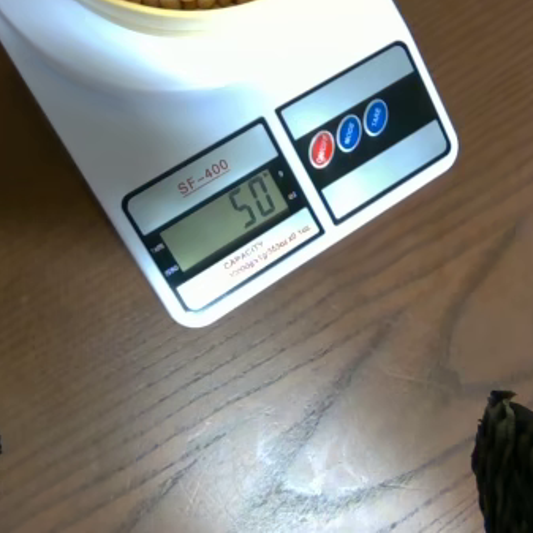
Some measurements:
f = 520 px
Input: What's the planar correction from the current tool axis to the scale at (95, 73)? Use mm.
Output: You'd move 53 mm to the left and 47 mm up.
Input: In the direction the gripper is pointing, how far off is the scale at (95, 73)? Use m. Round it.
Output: Approx. 0.13 m.
